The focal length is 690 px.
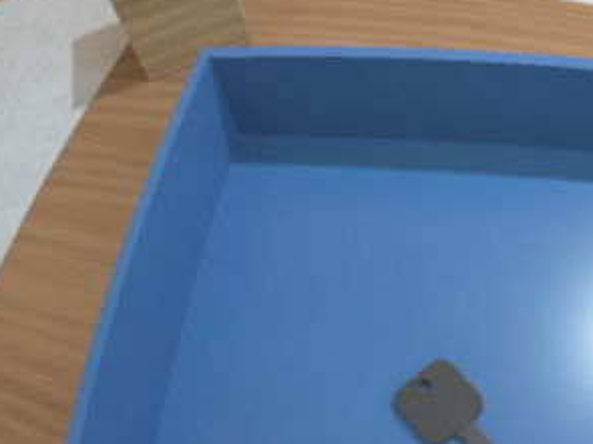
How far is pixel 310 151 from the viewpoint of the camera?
0.269 metres

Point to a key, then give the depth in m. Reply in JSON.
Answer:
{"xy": [453, 416], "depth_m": 0.198}

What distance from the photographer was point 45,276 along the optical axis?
27.3cm

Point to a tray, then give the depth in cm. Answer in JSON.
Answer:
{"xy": [515, 266], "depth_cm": 22.3}

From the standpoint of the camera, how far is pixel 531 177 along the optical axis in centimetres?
24.0

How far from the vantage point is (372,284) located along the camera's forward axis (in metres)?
0.232

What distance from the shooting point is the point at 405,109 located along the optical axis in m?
0.247

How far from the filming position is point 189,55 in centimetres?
31.3

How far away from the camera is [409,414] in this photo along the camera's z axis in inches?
7.93

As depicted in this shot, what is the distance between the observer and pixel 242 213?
261 mm
